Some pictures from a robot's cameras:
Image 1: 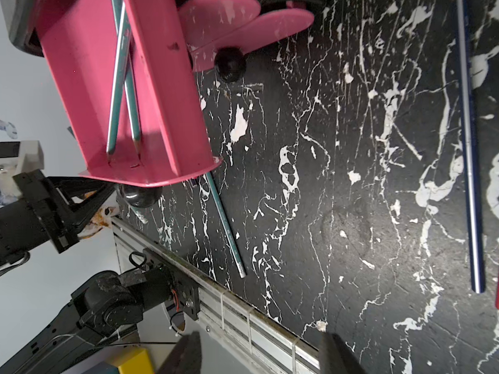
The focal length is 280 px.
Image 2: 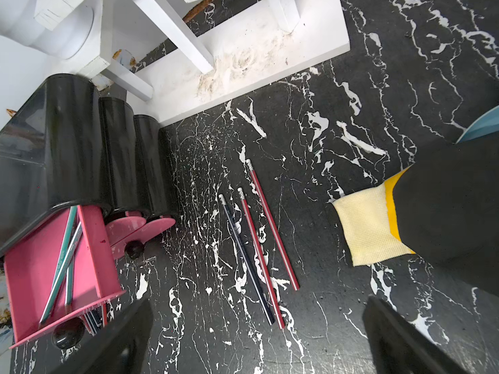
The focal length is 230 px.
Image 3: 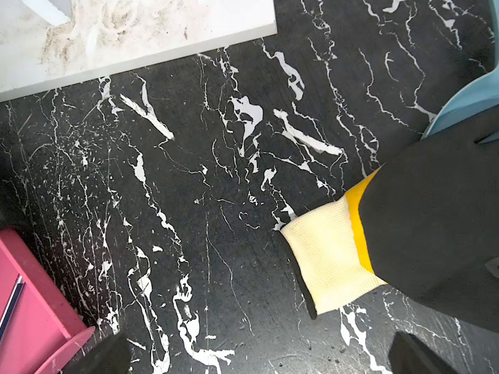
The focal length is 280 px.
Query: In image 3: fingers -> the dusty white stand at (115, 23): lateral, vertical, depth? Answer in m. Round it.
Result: Estimate: 0.16 meters to the left, 0.10 meters up and 0.28 meters forward.
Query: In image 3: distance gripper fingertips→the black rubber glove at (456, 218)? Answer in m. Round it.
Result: Approximately 0.18 meters.
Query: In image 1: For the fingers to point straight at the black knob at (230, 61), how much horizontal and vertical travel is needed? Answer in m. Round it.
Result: 0.03 meters to the left and 0.07 meters up in the tool frame.
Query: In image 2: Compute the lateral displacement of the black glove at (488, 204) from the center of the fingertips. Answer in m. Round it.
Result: 0.21 meters to the right, more or less.
